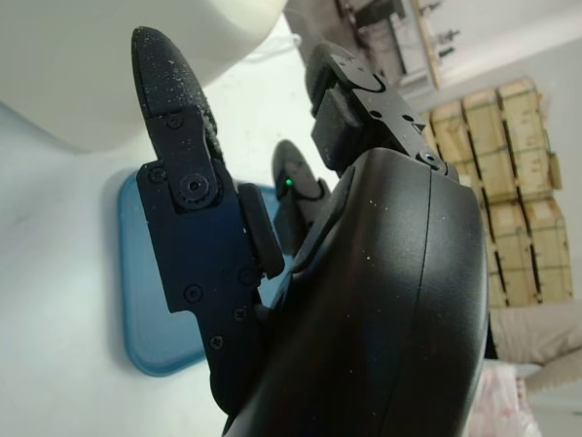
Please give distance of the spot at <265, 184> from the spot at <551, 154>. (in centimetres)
393.7 centimetres.
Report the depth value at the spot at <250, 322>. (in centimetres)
7.2 centimetres.
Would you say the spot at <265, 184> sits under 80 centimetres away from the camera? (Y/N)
Y.
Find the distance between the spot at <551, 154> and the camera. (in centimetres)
312.0 centimetres.
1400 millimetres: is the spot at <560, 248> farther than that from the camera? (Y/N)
Y.
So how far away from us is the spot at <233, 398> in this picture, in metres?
0.070 metres.
